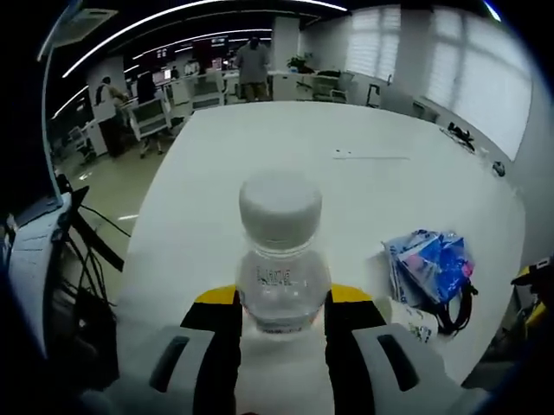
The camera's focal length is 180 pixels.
Say the depth of point (359, 252). Reply in plain English. Answer: I'd estimate 26 cm.
Estimate the camera's range to point (232, 81). Reply in plain English. Answer: The camera is 243 cm from point (232, 81).
Estimate the camera's range to point (144, 142). Reply in plain English. Answer: Approximately 226 cm.
Which of the two, point (387, 100) or point (280, 85), is further from the camera? Reply in plain English. Answer: Point (280, 85) is the more distant one.
